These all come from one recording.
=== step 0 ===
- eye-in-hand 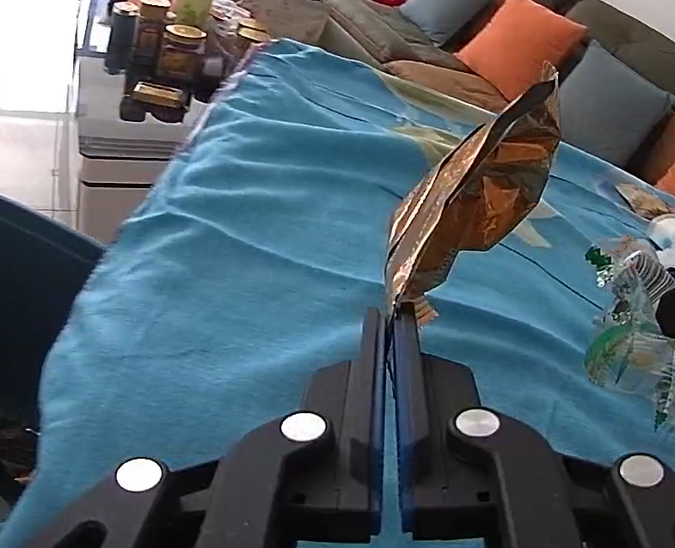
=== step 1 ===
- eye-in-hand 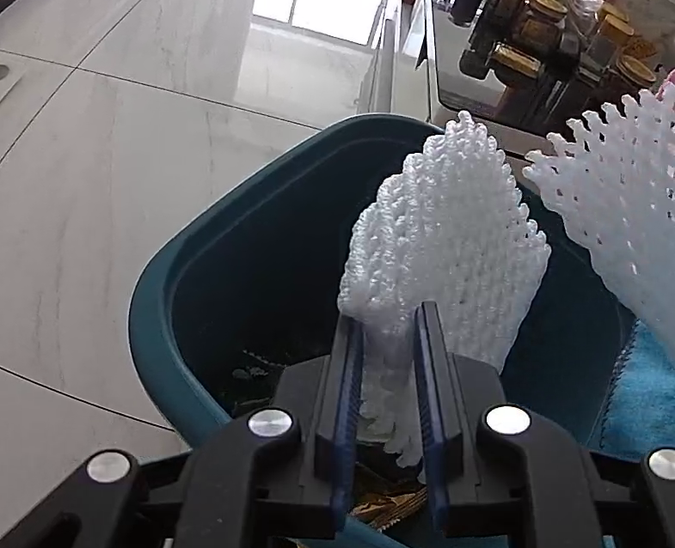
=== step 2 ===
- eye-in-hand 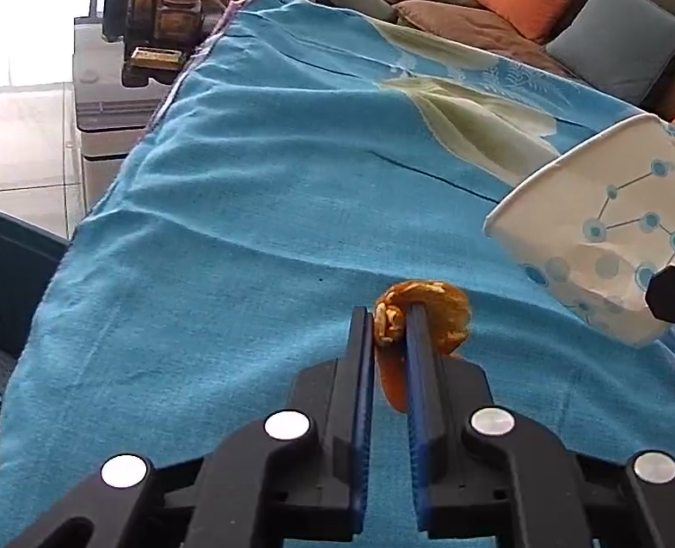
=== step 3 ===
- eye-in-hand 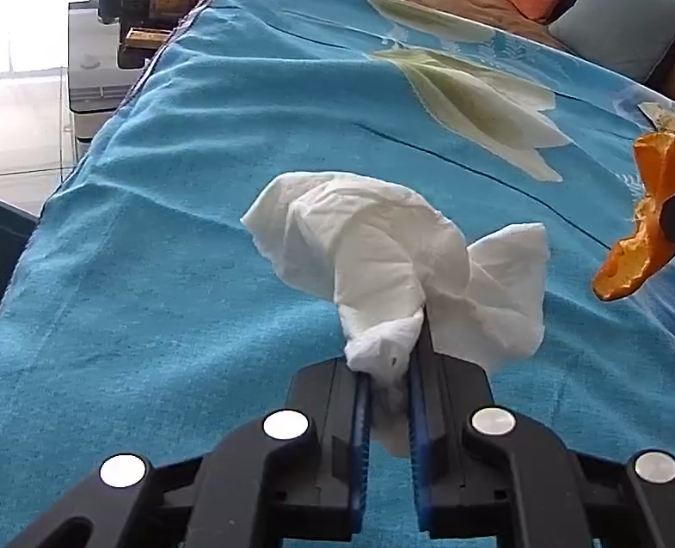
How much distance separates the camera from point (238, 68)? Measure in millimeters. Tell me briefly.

Approximately 273 millimetres.

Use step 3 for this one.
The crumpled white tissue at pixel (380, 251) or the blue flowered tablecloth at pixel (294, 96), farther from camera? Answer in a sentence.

That would be the blue flowered tablecloth.

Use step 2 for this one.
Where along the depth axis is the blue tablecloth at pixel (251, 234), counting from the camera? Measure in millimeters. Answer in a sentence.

It's roughly 231 millimetres from the lens.

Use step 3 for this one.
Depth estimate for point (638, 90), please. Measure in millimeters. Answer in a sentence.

That's 430 millimetres.

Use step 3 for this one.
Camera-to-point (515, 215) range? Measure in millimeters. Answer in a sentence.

I'd estimate 265 millimetres.

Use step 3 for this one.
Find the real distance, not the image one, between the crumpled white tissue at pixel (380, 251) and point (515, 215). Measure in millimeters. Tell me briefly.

Around 174 millimetres, point to point.

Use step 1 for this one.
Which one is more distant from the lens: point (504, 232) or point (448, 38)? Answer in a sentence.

That's point (448, 38).

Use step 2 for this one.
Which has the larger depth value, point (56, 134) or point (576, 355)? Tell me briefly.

Point (56, 134).

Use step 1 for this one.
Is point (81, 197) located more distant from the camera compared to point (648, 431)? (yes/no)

yes

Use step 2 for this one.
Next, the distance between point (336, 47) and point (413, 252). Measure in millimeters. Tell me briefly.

Around 220 millimetres.

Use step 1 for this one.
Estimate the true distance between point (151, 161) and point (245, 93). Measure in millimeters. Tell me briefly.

Around 363 millimetres, point to point.

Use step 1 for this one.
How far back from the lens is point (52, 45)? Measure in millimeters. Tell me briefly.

1260 millimetres, roughly.

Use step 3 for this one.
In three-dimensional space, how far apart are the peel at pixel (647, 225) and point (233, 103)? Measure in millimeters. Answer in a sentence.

I get 203 millimetres.

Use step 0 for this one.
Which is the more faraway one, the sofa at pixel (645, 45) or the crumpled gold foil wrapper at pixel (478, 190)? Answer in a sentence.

It would be the sofa.

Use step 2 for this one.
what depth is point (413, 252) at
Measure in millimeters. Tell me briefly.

252 millimetres.

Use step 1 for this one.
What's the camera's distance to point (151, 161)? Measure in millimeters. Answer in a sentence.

I'd say 1118 millimetres.

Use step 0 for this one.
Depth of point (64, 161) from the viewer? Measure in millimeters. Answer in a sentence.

That's 1361 millimetres.

